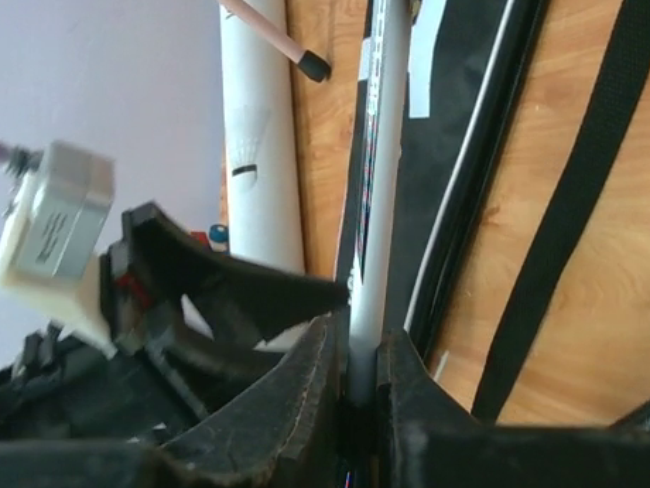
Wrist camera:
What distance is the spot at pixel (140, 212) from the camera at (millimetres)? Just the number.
306
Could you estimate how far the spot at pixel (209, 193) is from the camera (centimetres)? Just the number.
89.2
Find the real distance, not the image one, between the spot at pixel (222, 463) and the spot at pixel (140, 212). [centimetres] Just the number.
25.5
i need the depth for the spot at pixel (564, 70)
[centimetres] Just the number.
27.3
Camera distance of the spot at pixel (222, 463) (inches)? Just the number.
2.6
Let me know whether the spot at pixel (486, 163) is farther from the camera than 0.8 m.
no
